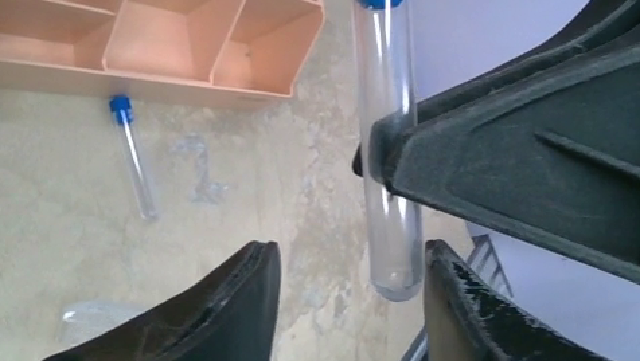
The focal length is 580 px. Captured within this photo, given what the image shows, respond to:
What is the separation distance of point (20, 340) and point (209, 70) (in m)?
0.200

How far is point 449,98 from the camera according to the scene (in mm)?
133

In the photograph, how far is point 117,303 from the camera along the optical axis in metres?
0.375

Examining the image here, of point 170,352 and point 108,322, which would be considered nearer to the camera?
point 170,352

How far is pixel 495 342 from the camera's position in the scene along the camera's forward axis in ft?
0.265

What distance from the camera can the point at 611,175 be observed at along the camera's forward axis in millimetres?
132

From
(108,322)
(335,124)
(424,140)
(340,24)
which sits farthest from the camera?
(340,24)

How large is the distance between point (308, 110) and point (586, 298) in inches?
17.79

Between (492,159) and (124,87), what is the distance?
312 mm

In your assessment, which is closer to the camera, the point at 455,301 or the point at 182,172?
the point at 455,301

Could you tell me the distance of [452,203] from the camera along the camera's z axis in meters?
0.121

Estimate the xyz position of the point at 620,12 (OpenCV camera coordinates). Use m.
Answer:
(0.081, -0.045, 0.145)

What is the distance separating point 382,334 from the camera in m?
0.567

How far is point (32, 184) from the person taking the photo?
0.352m

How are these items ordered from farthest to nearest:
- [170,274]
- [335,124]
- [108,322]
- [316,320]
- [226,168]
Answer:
[335,124] → [316,320] → [226,168] → [170,274] → [108,322]

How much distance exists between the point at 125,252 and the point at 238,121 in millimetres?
148

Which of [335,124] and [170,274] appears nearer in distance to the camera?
[170,274]

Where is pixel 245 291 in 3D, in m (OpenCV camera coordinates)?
(-0.013, 0.020, 0.107)

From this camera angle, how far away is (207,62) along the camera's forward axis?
0.413 m

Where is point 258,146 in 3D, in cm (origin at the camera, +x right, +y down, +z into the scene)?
(-5.0, -2.9, 49.5)

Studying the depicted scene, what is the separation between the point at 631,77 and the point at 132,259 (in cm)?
33.1

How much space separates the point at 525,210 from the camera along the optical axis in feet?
0.416

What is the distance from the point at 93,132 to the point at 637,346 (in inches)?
26.82
